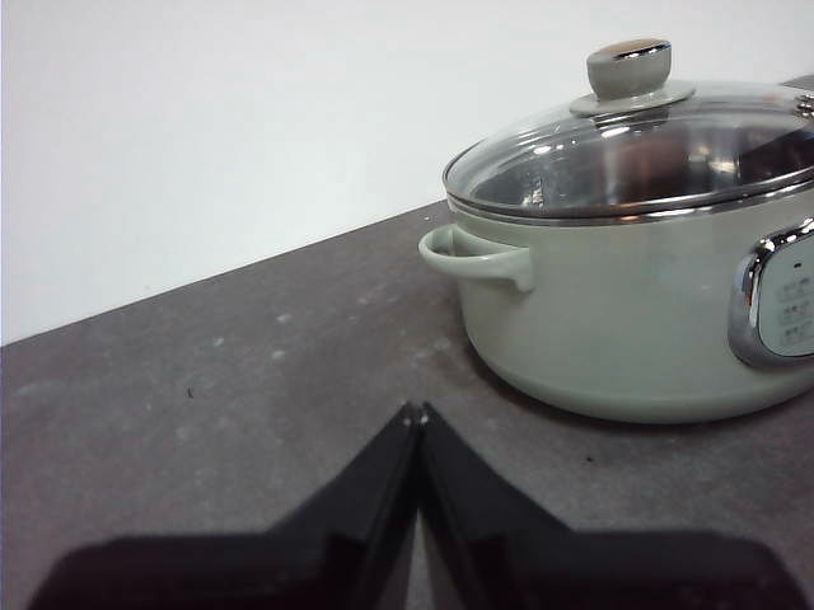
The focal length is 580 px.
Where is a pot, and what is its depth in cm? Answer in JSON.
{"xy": [626, 247], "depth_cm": 26.6}
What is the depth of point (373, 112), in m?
0.74
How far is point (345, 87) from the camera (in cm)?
71.9
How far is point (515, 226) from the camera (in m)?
0.29
